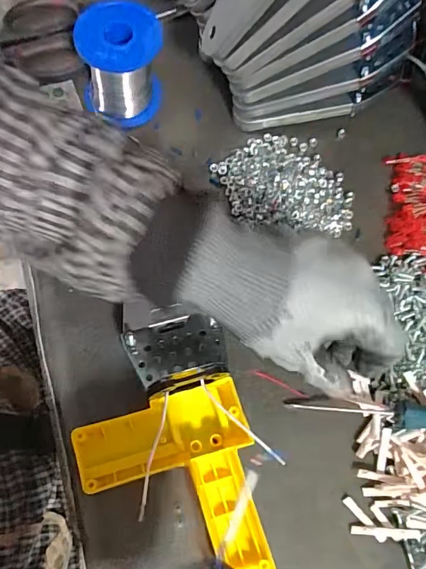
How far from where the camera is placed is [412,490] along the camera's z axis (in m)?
0.305

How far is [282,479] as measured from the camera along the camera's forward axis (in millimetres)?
313

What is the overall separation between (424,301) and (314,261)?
152 millimetres

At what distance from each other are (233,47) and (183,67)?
0.355 ft

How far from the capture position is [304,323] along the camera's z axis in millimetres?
238

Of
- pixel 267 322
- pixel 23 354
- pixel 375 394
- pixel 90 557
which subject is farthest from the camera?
pixel 23 354

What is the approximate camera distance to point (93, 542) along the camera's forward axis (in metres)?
0.277

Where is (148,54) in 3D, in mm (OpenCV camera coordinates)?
(-51, -167, 345)

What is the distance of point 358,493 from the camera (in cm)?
31.2

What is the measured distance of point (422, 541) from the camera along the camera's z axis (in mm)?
302

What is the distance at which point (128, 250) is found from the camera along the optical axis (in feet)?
0.753

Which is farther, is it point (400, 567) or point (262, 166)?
point (262, 166)

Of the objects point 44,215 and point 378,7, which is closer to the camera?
point 44,215

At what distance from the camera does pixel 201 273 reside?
232 mm

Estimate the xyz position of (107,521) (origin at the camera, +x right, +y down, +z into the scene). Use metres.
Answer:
(-0.074, 0.165, 0.284)

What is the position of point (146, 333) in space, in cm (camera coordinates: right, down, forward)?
(-4.8, 3.7, 30.4)

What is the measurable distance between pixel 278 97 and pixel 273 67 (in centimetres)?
2.9

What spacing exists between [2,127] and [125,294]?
0.362 feet

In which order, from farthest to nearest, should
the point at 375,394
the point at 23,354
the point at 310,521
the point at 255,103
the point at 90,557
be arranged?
the point at 23,354 → the point at 255,103 → the point at 375,394 → the point at 310,521 → the point at 90,557

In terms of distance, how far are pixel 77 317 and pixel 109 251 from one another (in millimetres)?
121

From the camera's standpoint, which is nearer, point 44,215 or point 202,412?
point 44,215

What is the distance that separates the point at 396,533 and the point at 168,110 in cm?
38.0

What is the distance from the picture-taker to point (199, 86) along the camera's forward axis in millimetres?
422
